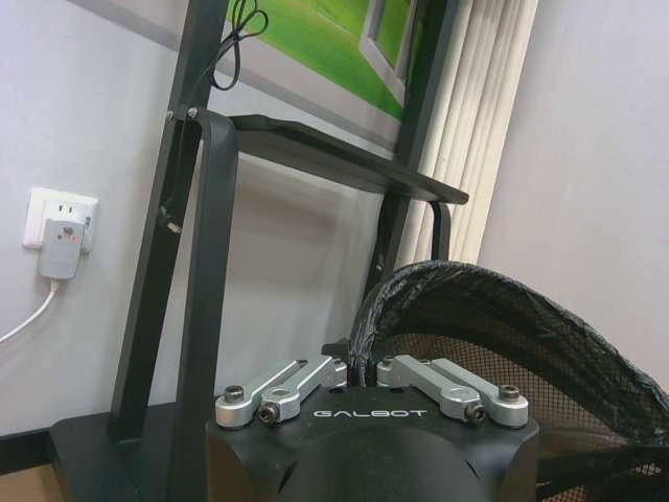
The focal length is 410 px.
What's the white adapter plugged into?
It's plugged into the white outlet on the wall.
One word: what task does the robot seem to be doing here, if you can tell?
Unclear
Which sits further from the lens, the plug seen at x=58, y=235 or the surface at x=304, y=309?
I think the surface at x=304, y=309.
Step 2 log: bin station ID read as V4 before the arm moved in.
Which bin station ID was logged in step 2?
V4
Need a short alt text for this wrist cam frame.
Gripper near lined mesh bin and black stand
